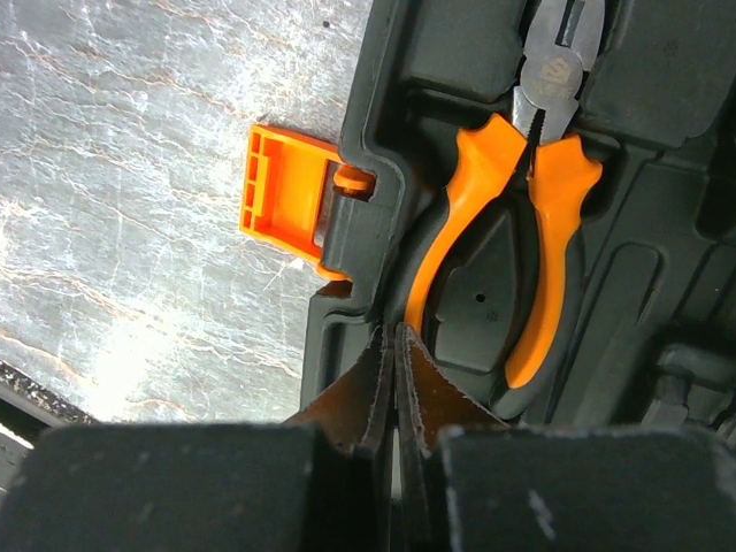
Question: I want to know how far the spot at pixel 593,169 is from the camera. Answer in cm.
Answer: 12.5

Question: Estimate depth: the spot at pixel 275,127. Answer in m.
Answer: 0.163

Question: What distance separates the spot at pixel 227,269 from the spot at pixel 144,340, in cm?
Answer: 5.2

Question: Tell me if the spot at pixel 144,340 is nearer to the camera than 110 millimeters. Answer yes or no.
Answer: No.

